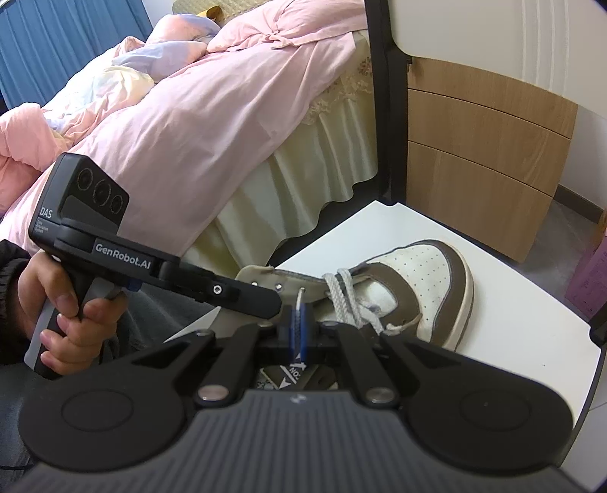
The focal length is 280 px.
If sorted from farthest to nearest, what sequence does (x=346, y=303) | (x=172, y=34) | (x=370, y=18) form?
1. (x=172, y=34)
2. (x=370, y=18)
3. (x=346, y=303)

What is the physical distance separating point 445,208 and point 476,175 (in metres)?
0.161

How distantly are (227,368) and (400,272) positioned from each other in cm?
15.9

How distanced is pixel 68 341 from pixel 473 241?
2.872 ft

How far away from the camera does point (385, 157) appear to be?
30.7cm

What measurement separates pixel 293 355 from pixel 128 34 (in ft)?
10.823

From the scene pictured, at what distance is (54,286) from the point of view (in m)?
0.139

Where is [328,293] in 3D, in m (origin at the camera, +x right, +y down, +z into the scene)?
(0.020, 0.030, 0.171)

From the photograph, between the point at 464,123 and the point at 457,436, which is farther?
the point at 464,123

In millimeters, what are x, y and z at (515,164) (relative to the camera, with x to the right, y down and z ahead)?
(461, -169, 445)

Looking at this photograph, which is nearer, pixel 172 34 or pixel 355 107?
pixel 355 107

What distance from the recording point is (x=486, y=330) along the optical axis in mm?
203

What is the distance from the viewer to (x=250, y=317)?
0.173 m

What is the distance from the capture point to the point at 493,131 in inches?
17.49

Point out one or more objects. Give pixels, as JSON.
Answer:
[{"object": "printed insole label", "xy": [292, 374]}]

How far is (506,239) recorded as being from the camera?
581mm

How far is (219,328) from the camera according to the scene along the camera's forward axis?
0.173 metres

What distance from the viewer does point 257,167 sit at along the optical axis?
0.543m
